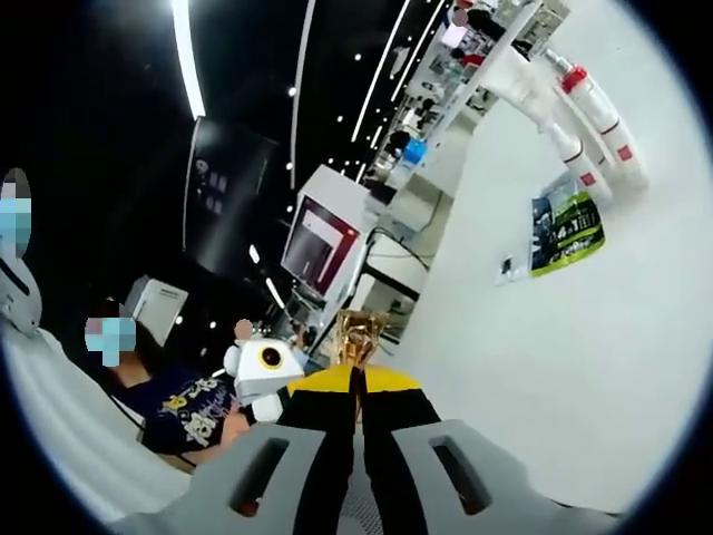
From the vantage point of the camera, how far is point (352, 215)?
4542 millimetres

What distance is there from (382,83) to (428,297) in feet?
19.010

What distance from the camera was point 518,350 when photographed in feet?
0.668

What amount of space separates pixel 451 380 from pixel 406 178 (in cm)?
336.2

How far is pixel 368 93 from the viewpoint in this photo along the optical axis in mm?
4256

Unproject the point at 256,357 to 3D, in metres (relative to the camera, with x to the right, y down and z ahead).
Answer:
(-0.110, 0.101, 0.224)

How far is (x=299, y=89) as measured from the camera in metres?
2.559

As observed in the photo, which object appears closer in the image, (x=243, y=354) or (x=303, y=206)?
(x=243, y=354)

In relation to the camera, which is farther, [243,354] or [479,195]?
[479,195]

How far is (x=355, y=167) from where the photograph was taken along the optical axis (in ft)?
16.826

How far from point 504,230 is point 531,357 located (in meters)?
0.250

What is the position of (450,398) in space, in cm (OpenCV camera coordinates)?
(12.3, 18.1, 26.2)

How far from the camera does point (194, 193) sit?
68.3 cm

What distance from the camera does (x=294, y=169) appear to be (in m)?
4.154

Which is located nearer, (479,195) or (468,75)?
(479,195)

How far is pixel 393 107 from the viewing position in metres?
4.776

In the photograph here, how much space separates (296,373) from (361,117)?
559.7cm

